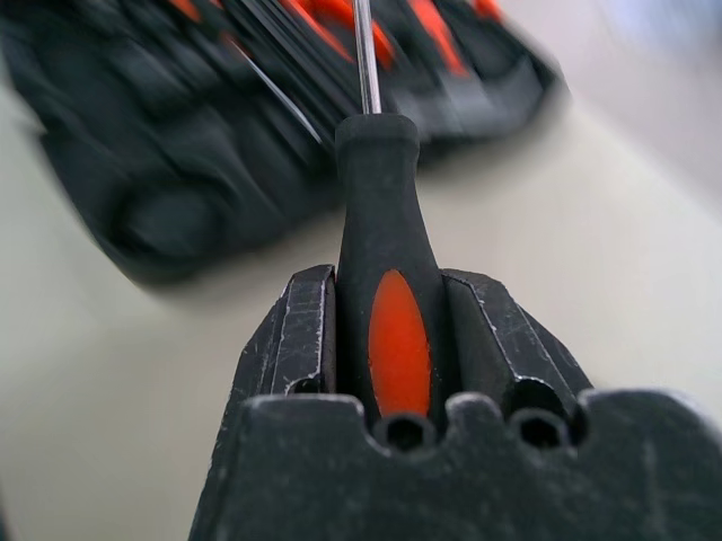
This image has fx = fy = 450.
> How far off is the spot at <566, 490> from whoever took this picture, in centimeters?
5.2 centimeters
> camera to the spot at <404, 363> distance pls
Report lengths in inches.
3.0 inches
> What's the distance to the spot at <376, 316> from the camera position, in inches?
3.2 inches
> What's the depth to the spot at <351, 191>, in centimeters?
9.8 centimeters
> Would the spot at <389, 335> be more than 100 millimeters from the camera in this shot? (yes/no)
no
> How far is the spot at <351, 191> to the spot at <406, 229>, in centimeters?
1.6 centimeters
